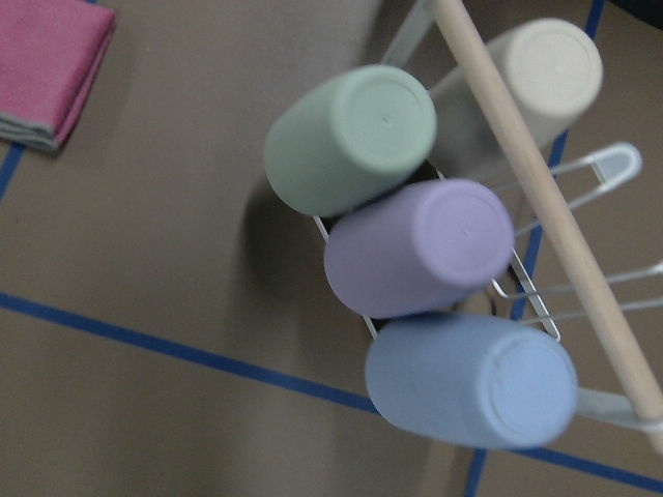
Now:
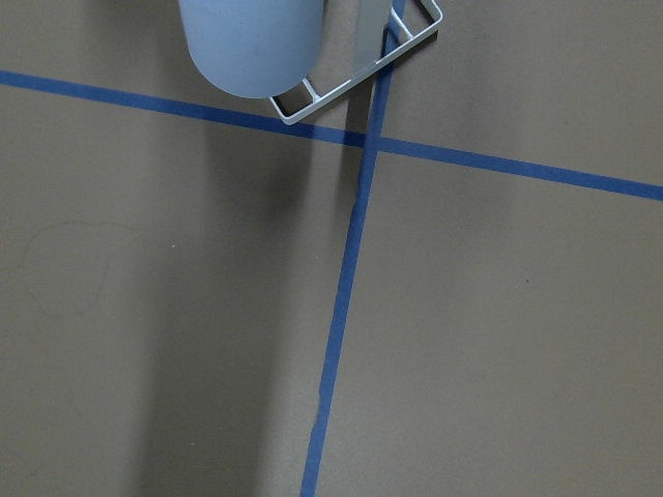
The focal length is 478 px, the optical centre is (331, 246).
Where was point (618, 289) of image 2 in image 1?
out of view
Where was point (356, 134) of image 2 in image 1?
hidden
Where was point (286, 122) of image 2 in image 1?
hidden
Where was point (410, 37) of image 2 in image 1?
hidden
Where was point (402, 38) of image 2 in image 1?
hidden
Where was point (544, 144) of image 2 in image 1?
[626, 454]
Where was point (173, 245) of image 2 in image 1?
out of view
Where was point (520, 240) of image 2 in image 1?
out of view
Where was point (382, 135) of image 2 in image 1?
hidden
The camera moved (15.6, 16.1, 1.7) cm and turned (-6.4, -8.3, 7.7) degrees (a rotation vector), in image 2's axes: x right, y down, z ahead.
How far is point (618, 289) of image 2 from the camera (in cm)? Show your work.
In image 1: out of view, so can't triangulate
Estimated depth ≈ 33.5 cm
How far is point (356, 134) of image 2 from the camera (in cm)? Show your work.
In image 1: hidden, so can't triangulate
Estimated depth ≈ 34.0 cm
